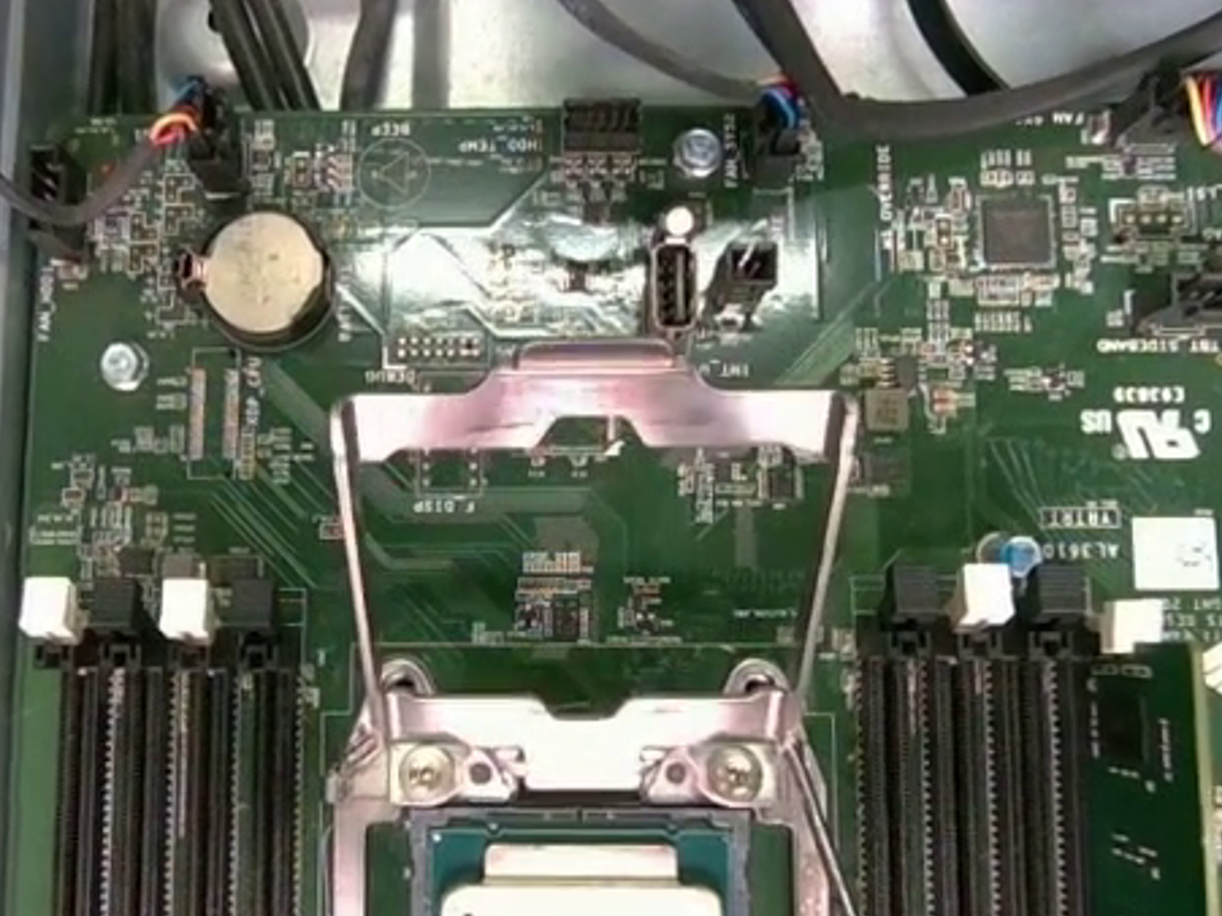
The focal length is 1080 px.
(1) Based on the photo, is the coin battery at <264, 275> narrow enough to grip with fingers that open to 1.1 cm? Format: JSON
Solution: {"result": false}
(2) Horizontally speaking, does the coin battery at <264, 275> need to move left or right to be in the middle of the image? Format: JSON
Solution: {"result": "right"}
